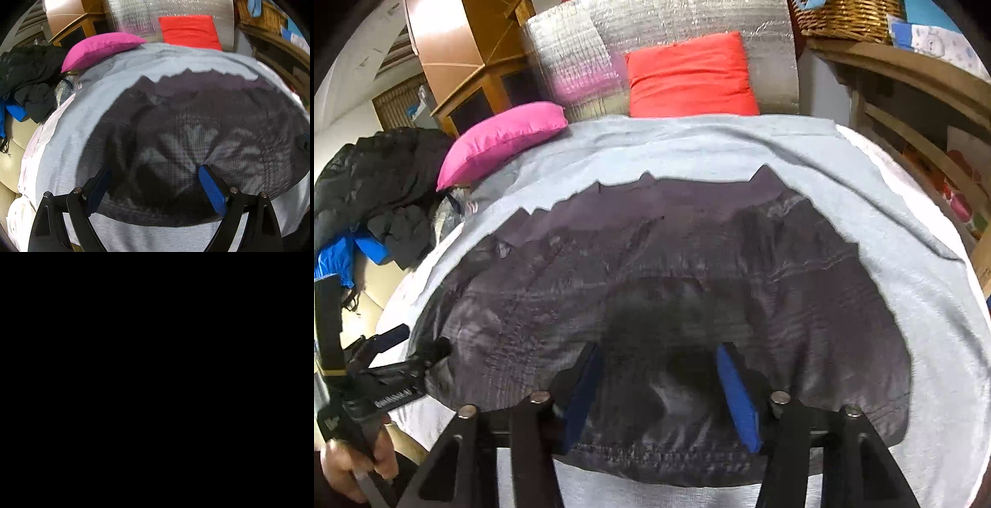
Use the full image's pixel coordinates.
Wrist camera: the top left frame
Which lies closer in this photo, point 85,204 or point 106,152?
point 85,204

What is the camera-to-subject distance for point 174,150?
0.409ft

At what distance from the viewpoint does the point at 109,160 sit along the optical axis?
13.0 cm

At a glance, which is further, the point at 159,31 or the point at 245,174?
the point at 159,31

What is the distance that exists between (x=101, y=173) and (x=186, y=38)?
0.83m

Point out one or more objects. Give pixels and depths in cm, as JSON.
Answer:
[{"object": "light grey sheet", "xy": [64, 140], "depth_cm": 26.4}, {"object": "dark grey checked garment", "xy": [193, 135], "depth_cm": 12.6}]

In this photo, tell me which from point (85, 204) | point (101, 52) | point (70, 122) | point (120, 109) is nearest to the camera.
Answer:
point (85, 204)

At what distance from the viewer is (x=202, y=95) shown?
0.563 feet

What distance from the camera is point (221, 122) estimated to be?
0.13 m

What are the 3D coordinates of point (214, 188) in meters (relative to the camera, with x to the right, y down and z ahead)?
(0.045, 0.042, 0.073)

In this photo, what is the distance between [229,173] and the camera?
9.6 cm

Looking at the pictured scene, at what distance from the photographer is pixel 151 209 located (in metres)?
0.10

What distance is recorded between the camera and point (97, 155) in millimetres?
136

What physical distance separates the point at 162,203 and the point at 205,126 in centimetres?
9.3

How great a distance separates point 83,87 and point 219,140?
0.59 m

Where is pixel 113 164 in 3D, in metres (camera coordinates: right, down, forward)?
(-0.047, 0.036, 0.128)

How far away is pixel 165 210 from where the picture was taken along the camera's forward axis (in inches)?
3.81

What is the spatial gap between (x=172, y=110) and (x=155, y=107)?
3.9 centimetres
